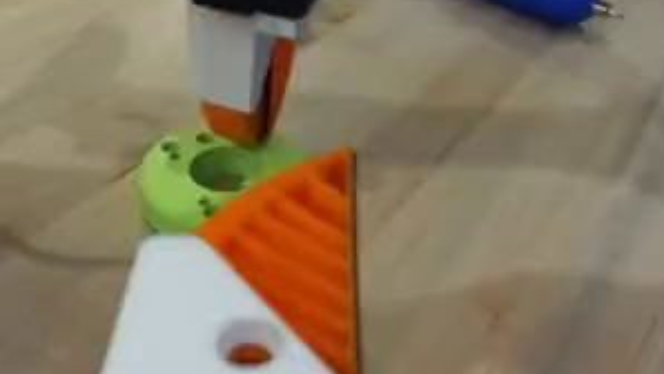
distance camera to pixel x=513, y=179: 18.4 inches
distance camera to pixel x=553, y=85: 21.7 inches
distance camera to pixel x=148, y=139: 18.5 inches
